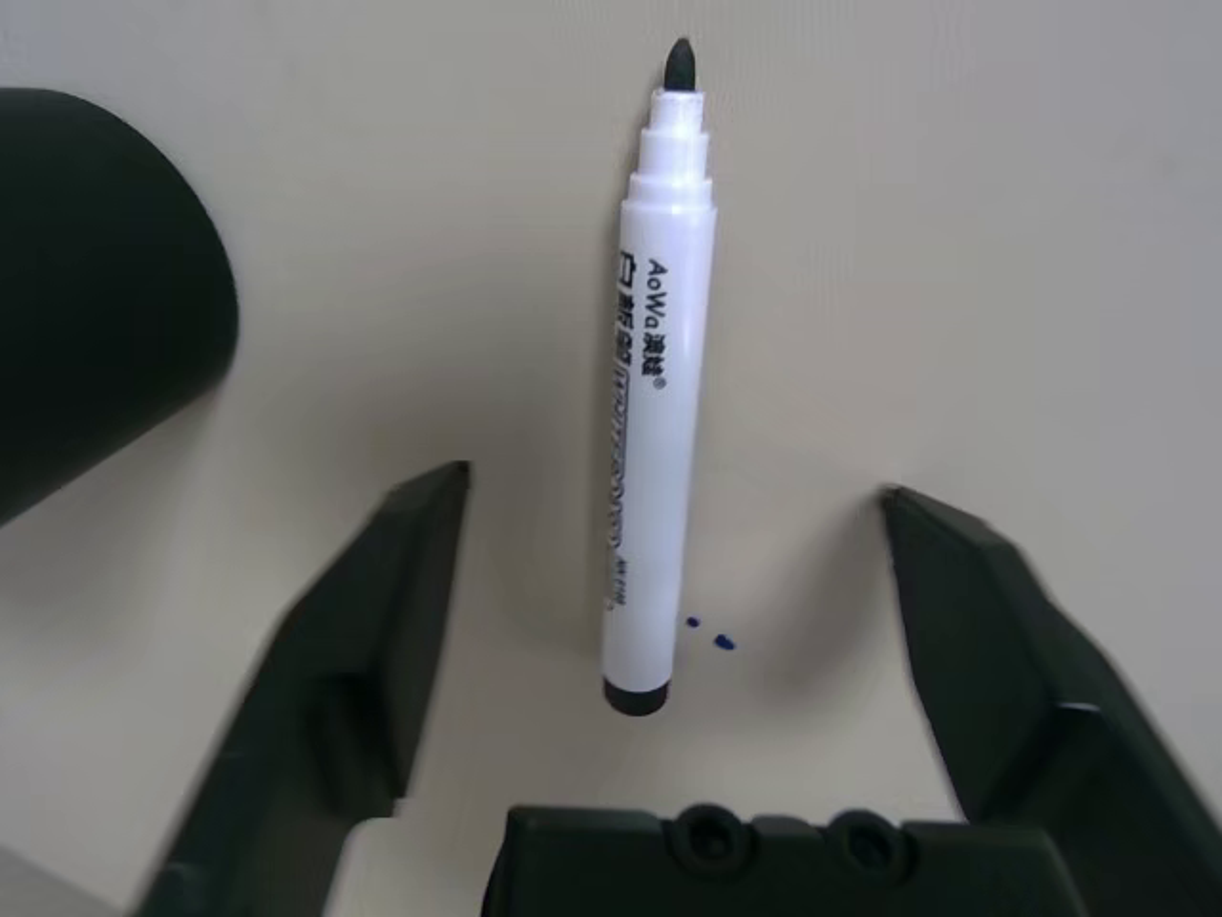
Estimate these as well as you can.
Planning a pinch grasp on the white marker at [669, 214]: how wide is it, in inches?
0.5 inches
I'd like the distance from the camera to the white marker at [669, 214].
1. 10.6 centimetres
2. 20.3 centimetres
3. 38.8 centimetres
1.
